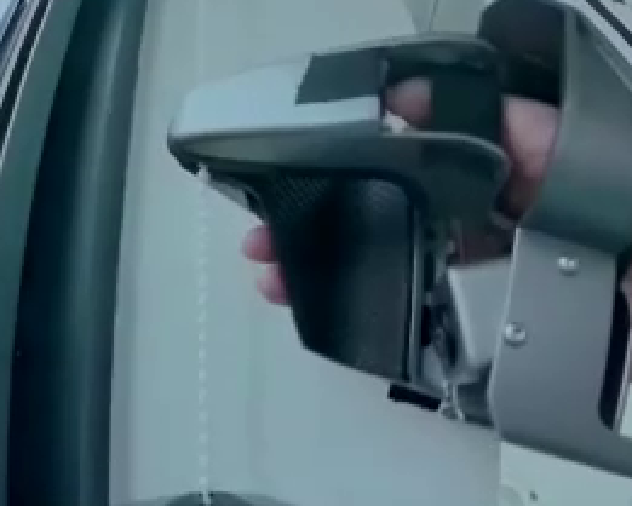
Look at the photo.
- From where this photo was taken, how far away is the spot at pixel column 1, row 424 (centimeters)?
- about 12.4 cm
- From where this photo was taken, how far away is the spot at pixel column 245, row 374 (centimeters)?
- about 19.9 cm
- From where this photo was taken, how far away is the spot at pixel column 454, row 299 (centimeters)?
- about 9.1 cm
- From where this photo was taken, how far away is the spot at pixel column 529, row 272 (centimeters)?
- about 8.7 cm
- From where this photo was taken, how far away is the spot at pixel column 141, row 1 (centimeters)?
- about 30.0 cm
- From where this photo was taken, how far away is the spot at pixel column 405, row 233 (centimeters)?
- about 13.6 cm
